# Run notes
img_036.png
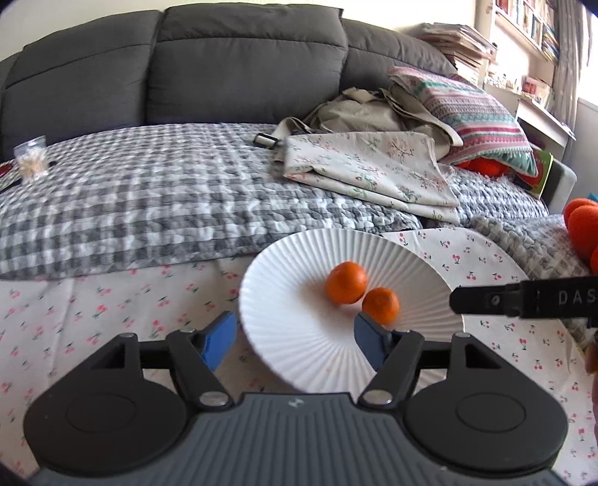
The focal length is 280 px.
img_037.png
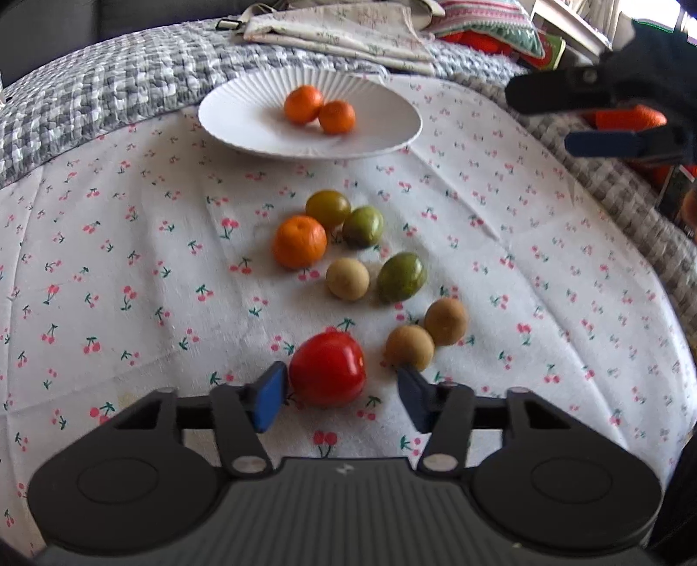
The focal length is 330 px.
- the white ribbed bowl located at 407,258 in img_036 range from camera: 12 in
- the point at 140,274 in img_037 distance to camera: 7 in
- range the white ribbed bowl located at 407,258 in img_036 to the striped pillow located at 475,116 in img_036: 19 in
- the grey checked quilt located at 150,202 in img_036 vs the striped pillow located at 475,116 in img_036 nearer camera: the grey checked quilt
